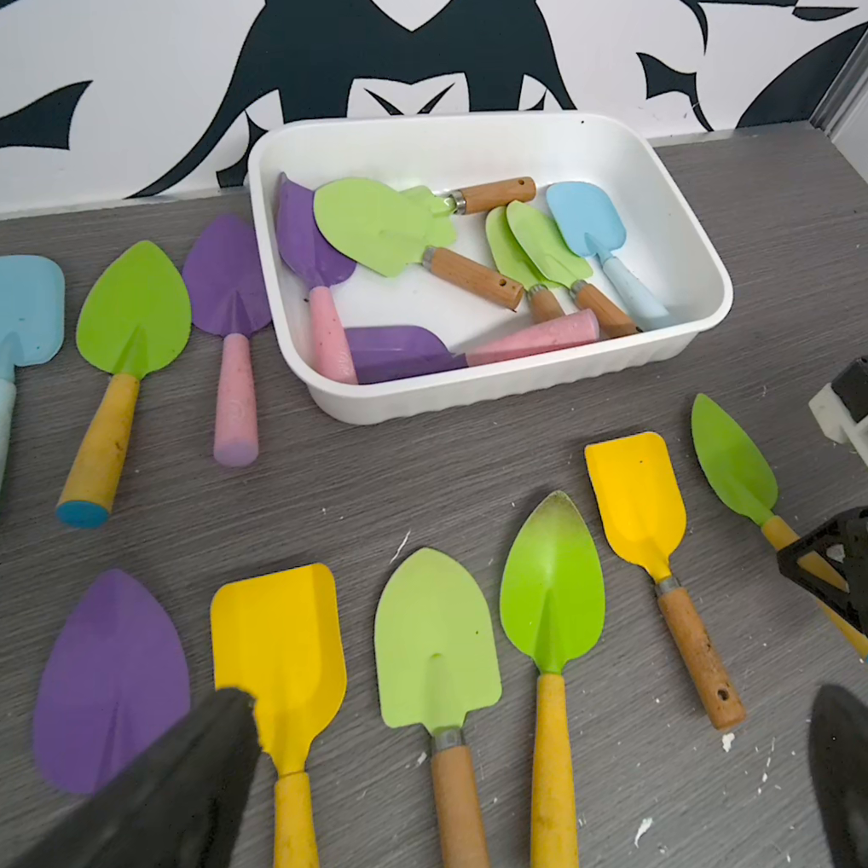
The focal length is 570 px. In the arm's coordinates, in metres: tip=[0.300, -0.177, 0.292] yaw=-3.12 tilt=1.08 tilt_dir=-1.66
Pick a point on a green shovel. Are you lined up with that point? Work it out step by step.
Green shovel: pixel (733, 462)
Where the gripper would land, going straight down: (422, 792)
Error right in the image ≈ 0.226 m
Error up in the image ≈ 0.208 m
Image right, in the arm's axes = (cos(yaw), sin(yaw)) = (cos(-3.12), sin(-3.12)) = (-1.000, -0.022)
Image up, in the arm's axes = (-sin(yaw), cos(yaw)) = (0.022, -1.000)
Move = error right × image right + error up × image up = 0.226 × (-1.000, -0.022) + 0.208 × (0.022, -1.000) = (-0.221, -0.213) m
Target = tip + move = (0.300, -0.177) + (-0.221, -0.213) = (0.079, -0.390) m
Distance to move = √((-0.221)² + (-0.213)²) = 0.307 m
Lined up (within 0.02 m)? 0.307 ≥ 0.02, so no
